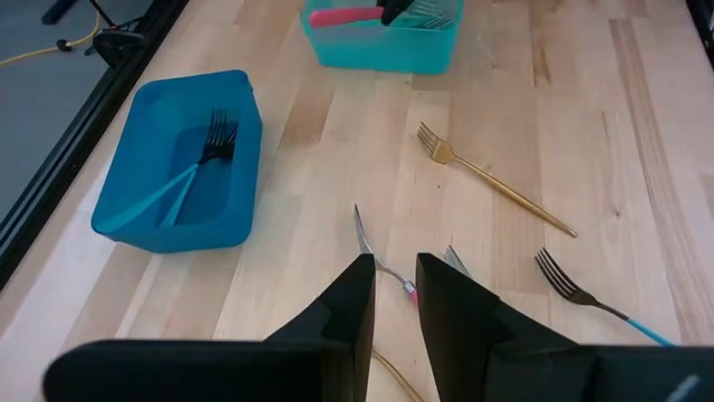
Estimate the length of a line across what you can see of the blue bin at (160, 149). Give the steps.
True size ≈ 19.0 cm
Edges: (168, 252), (186, 77)
Apparent size = √((186 - 168)² + (252 - 77)²) = 176 px
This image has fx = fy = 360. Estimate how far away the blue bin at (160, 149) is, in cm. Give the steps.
Distance = focal length · true size / apparent size = 360 · 19.0 / 176 = 38.9 cm
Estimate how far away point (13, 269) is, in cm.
37.6
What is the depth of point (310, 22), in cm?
39.1
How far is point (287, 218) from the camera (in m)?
0.369
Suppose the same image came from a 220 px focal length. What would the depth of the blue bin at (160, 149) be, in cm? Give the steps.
Distance = focal length · true size / apparent size = 220 · 19.0 / 176 = 23.8 cm
